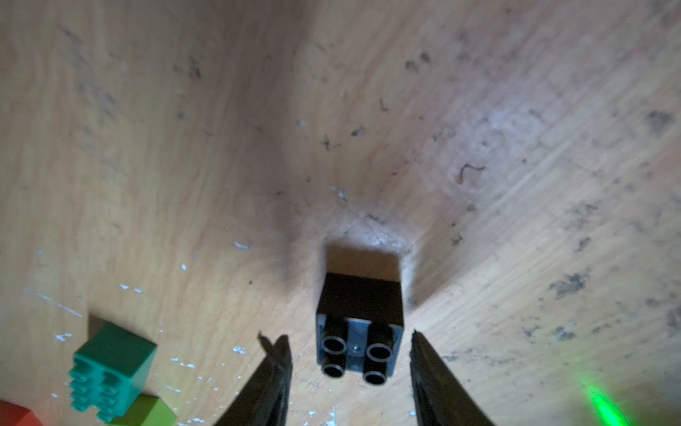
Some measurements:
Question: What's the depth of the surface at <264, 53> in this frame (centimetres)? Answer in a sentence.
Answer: The range from the camera to the surface at <264, 53> is 6.5cm.

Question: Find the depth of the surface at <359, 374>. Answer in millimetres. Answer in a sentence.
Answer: The surface at <359, 374> lies at roughly 131mm from the camera.

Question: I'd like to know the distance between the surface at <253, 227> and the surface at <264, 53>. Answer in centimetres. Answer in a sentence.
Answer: The real-world distance between the surface at <253, 227> and the surface at <264, 53> is approximately 5.6cm.

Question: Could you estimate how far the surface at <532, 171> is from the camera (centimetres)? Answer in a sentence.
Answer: The surface at <532, 171> lies at roughly 7.0cm from the camera.

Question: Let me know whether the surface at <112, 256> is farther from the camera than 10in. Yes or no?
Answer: no

